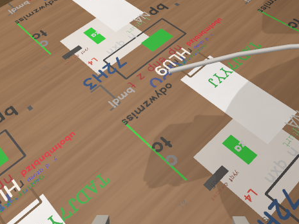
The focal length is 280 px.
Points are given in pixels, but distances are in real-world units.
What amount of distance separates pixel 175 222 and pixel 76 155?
0.077m

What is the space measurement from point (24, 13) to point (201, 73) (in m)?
0.177

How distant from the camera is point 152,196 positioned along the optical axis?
0.162 meters

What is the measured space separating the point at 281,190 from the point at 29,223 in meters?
0.147

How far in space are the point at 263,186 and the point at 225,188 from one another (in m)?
0.022

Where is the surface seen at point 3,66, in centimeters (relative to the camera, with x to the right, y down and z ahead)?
(-11.8, -3.7, 23.4)

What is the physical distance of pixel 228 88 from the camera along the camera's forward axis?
198 mm

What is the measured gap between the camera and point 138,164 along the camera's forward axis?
0.571 feet

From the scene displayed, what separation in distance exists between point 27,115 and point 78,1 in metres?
0.127

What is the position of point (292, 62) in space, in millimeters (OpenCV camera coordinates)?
(107, -37, 204)

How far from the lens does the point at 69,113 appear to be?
0.660 ft

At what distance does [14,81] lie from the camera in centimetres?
22.4

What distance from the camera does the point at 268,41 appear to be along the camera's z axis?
218 mm

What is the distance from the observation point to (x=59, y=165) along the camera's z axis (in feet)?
0.590

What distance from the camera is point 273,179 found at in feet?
0.523

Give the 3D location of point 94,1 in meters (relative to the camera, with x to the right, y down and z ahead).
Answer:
(-0.051, -0.103, 0.268)

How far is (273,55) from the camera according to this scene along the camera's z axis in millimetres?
210
